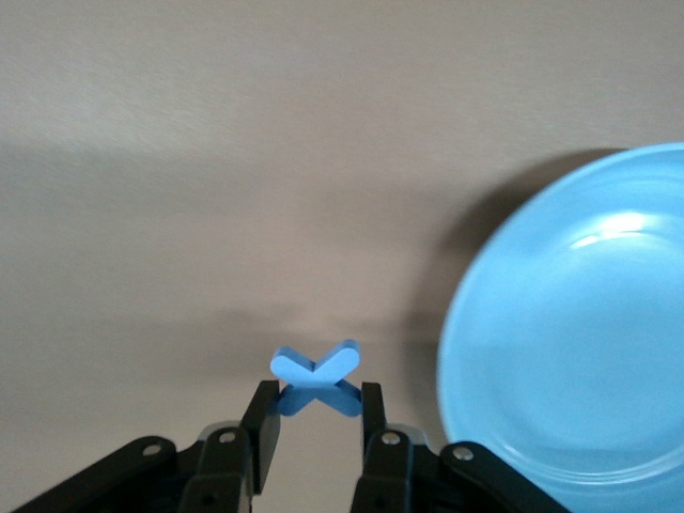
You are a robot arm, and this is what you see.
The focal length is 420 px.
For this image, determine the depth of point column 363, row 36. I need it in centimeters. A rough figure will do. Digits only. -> 18
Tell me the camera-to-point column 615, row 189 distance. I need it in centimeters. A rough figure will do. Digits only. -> 19
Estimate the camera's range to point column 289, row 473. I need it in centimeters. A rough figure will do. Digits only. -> 23
